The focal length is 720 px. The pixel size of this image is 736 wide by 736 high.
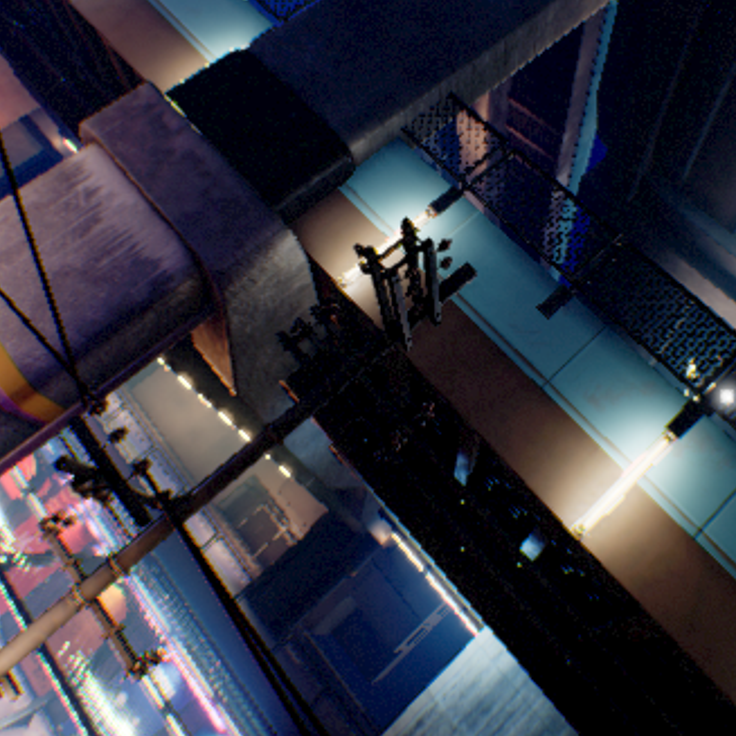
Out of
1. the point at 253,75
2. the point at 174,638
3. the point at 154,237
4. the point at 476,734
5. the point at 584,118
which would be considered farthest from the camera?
the point at 584,118

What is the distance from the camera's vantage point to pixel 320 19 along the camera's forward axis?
12.4 metres

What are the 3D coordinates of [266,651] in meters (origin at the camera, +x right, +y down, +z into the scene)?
(-0.57, 1.66, 4.71)

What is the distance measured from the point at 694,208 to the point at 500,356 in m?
19.8

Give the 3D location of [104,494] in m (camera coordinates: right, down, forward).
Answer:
(-1.84, 0.85, 5.58)

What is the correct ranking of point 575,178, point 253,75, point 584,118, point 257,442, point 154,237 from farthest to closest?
point 575,178
point 584,118
point 253,75
point 154,237
point 257,442

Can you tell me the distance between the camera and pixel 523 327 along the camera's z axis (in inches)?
422

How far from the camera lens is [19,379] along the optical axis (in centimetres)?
1077

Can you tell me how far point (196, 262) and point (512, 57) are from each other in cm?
683

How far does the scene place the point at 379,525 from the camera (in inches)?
1295

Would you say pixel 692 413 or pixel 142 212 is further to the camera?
pixel 142 212

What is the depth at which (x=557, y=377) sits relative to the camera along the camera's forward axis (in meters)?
10.4

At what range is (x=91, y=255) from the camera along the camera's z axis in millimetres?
11246

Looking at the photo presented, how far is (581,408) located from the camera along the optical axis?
1021cm

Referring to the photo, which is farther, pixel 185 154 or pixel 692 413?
pixel 185 154

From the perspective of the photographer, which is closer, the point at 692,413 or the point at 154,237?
the point at 692,413

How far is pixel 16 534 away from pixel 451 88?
92.7ft

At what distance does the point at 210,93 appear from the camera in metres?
12.0

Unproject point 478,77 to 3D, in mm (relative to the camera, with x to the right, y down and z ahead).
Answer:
(2013, -5298, 12350)

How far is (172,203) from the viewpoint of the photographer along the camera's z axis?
37.0ft

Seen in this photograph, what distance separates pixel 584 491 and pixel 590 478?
8.2 inches

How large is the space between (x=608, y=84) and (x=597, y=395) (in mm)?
19001

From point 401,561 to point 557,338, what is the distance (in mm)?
41923
